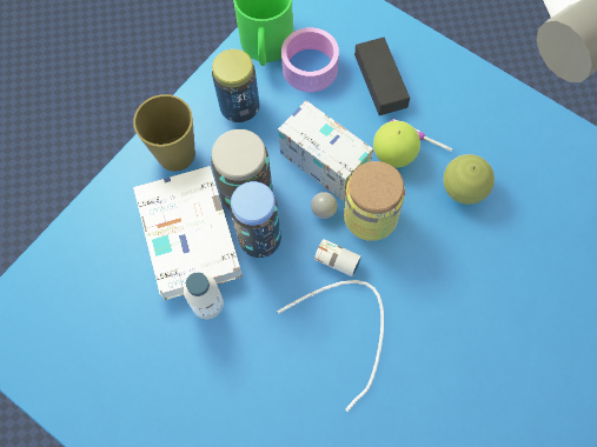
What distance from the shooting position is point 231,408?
3.330ft

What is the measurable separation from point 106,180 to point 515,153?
0.642 metres

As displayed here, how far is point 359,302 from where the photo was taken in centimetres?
106.6

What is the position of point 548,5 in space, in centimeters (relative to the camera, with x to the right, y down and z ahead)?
(29.1, -25.5, 85.1)

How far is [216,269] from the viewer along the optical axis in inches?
41.42

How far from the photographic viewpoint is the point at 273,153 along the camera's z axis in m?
1.159

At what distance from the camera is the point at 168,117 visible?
111.9cm

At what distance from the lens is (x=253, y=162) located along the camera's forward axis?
1.004 m

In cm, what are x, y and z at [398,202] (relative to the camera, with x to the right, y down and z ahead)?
(13.7, -2.8, 100.6)

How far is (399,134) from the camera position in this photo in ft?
3.583

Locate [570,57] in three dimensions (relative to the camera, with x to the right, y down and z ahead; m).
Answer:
(0.301, -0.185, 0.808)

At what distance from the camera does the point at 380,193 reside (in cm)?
100.3

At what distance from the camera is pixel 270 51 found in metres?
1.193
